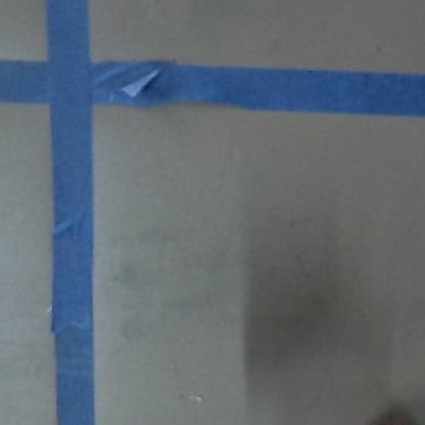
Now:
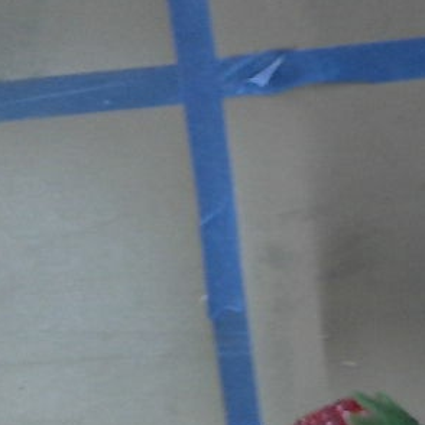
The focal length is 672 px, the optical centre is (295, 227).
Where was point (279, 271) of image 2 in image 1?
[132, 292]
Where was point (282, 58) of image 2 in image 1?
[159, 70]
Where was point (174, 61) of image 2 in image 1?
[45, 58]
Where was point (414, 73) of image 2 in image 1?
[293, 104]
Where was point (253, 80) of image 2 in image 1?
[126, 89]
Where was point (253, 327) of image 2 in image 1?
[99, 348]
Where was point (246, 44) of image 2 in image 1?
[122, 50]
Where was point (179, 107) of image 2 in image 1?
[45, 107]
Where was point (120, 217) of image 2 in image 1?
out of view
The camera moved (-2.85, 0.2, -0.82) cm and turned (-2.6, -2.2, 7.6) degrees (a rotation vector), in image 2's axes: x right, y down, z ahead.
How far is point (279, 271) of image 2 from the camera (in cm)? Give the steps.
Same point in image 1: (132, 292)
Lens distortion: small
With the camera's turn undone = (132, 292) rotated by (2.6, 2.2, -7.6) degrees = (167, 280)
Parallax in x = 167 - 279 = -112 px
Pixels from centre = 167 - 295 = -128 px
Depth = (focal length * move right - pixels from centre * move ahead) / parallax = (672 * (-2.85) - (-128) * (-0.82)) / (-112) = (-1915.2 - 104.96) / (-112) = -2020.16 / (-112) = 18.0 cm
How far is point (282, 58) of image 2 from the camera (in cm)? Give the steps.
Same point in image 1: (159, 70)
Lens distortion: small
With the camera's turn undone = (159, 70) rotated by (2.6, 2.2, -7.6) degrees = (163, 57)
Parallax in x = 163 - 282 = -119 px
Pixels from centre = 163 - 295 = -132 px
Depth = (focal length * move right - pixels from centre * move ahead) / parallax = (672 * (-2.85) - (-132) * (-0.82)) / (-119) = (-1915.2 - 108.24) / (-119) = -2023.44 / (-119) = 17.0 cm
